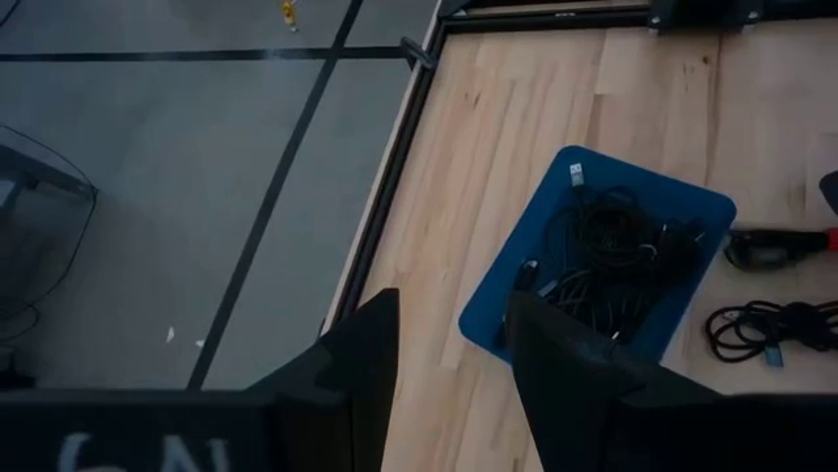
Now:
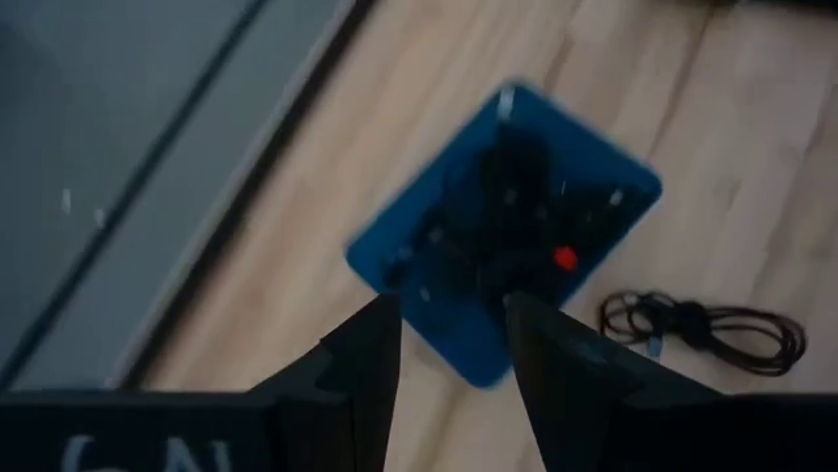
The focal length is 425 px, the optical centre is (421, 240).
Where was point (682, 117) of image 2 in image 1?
[725, 138]
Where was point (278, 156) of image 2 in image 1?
[372, 257]
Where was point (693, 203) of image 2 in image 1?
[763, 212]
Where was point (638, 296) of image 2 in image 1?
[739, 309]
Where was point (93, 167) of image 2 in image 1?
[188, 300]
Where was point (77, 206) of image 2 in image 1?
[180, 338]
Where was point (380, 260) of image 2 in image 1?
[486, 328]
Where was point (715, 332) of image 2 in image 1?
[833, 328]
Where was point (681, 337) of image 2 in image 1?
[799, 341]
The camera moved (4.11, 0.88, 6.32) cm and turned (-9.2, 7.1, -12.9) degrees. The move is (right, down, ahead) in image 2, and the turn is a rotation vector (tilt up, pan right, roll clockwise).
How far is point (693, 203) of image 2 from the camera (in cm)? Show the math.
Same point in image 1: (763, 212)
Lens distortion: small
Without the rotation = (763, 212) rotated by (9.2, -7.1, 12.9) degrees = (692, 215)
Parallax in y = 215 - 203 = 12 px
Pixels from centre = 215 - 240 = -25 px
Depth = (focal length * move down - pixels from centre * move ahead) / parallax = (425 * 0.88 - (-25) * 6.32) / 12 = (374 - (-158)) / 12 = 532 / 12 = 44.3 cm
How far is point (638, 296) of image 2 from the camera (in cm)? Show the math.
Same point in image 1: (739, 309)
Lens distortion: small
Without the rotation = (739, 309) rotated by (9.2, -7.1, 12.9) degrees = (644, 295)
Parallax in x = 644 - 638 = 6 px, too small to triangulate
Estimated depth: about 41.9 cm
